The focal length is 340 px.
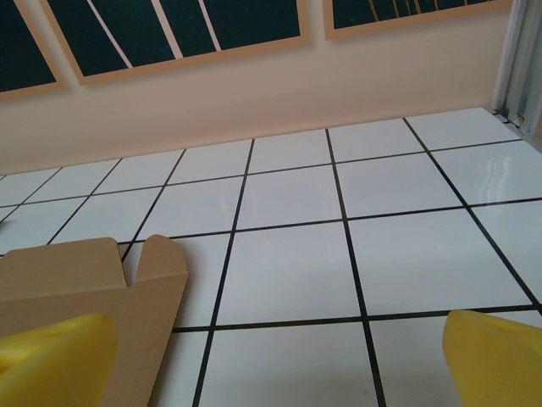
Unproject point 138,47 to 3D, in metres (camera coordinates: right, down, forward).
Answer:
(-0.176, -0.213, 0.442)

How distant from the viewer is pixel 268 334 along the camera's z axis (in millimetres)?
212

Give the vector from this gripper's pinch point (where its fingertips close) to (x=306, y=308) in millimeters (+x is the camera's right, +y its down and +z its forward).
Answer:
(22, 33, 130)

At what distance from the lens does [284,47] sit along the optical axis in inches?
17.01

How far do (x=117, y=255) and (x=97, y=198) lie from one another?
6.19 inches

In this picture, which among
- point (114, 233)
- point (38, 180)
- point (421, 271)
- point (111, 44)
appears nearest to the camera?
point (421, 271)

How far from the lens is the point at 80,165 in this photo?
0.50m

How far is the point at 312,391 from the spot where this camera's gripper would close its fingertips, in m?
0.11

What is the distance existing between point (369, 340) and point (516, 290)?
9.8 cm

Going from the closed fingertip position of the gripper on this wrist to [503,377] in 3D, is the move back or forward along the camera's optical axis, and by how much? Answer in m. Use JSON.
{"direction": "back", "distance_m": 0.023}

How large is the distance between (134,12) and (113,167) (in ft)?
0.67

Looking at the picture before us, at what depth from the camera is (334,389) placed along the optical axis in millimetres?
177

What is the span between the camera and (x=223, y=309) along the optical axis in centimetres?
23.4

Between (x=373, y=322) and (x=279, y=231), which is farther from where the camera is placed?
(x=279, y=231)

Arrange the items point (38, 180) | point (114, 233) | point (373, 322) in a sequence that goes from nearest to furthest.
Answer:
point (373, 322) → point (114, 233) → point (38, 180)

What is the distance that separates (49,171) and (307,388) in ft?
1.65

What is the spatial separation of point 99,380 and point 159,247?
0.638 feet

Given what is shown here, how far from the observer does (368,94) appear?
0.46 meters

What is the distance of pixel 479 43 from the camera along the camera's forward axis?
16.42 inches

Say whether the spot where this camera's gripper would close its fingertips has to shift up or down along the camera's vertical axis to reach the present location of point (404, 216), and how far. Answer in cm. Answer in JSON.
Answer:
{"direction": "up", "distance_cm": 2.6}

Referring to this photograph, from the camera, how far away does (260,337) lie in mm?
211

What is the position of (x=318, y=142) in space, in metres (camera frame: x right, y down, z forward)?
(0.059, -0.081, 0.420)

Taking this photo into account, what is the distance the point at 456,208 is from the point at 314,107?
260 millimetres

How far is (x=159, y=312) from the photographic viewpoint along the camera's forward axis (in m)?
0.23

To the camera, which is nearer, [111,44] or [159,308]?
[159,308]

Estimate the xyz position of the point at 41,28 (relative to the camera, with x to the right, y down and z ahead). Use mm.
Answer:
(-300, -234, 435)

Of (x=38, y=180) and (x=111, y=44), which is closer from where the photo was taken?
(x=111, y=44)
